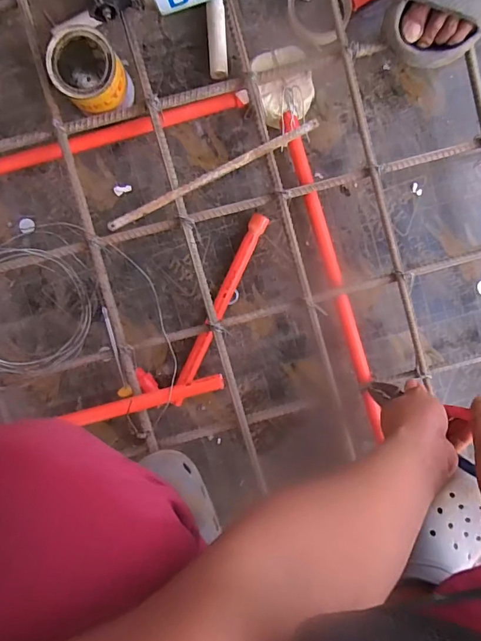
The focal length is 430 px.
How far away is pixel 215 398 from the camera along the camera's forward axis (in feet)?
2.216

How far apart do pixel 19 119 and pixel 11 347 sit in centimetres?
34.3

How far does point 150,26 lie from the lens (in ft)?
2.107

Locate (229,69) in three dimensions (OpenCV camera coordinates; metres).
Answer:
(-0.017, -0.366, 0.633)

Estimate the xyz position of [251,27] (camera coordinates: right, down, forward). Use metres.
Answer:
(0.016, -0.434, 0.643)

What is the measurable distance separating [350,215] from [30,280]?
489 millimetres

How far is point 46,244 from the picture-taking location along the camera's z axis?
0.657 metres

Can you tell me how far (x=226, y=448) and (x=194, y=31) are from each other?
0.630 metres

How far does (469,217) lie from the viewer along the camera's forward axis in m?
0.662

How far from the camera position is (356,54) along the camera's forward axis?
1.925 ft

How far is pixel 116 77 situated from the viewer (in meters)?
0.557

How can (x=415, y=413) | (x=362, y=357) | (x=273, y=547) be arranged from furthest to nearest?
(x=362, y=357) > (x=415, y=413) > (x=273, y=547)

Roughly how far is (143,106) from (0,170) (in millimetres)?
247

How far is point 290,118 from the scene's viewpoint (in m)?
0.614

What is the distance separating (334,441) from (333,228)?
315 millimetres

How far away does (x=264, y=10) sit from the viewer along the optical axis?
643 millimetres

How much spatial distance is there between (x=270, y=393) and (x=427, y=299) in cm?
28.7

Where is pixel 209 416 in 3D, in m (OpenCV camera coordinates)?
(-0.049, 0.149, 0.676)

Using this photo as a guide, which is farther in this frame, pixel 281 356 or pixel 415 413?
pixel 281 356

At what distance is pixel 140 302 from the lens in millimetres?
660

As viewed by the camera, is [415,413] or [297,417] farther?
[297,417]

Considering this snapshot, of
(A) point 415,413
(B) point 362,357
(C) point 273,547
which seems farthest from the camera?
(B) point 362,357

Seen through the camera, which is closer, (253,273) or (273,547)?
(273,547)
